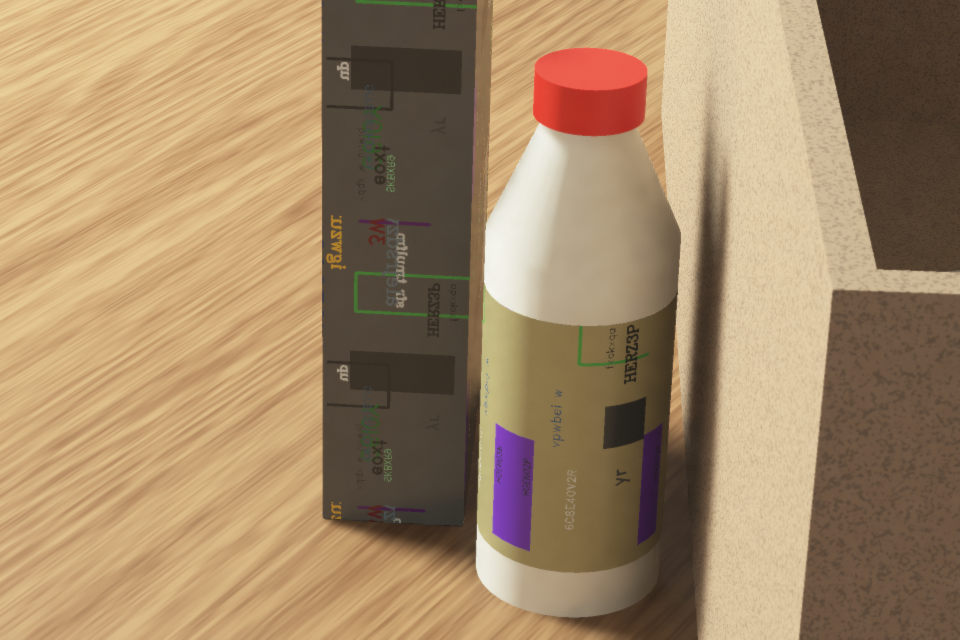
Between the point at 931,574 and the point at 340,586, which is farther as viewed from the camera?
the point at 340,586

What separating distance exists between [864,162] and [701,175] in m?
0.242

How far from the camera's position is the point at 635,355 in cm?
71.4

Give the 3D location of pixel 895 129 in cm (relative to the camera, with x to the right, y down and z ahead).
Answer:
(16.6, -7.6, 105.9)

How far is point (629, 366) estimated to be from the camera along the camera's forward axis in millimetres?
715

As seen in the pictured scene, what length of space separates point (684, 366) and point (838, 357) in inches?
15.86

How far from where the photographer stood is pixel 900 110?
3.492 ft

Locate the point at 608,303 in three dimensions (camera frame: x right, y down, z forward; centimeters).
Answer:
(3.4, -0.4, 70.3)

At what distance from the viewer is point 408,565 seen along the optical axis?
2.525 feet

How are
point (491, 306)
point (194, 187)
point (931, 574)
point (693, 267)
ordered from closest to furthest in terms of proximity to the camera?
point (931, 574), point (491, 306), point (693, 267), point (194, 187)

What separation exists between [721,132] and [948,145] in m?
0.345

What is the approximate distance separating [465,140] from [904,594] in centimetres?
29.0

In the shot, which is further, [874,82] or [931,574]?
[874,82]

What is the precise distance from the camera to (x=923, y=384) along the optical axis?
0.451 m

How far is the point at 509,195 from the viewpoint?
2.334 ft

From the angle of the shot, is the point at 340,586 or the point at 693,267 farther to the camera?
the point at 693,267

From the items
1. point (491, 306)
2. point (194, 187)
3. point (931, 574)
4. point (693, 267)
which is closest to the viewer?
point (931, 574)

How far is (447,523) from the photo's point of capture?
0.788 meters

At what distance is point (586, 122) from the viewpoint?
691mm

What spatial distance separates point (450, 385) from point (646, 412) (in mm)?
68

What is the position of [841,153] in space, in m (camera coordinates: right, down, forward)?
(0.067, -0.031, 0.494)

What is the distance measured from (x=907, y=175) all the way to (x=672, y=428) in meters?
0.221

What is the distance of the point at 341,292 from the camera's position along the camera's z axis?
755 mm
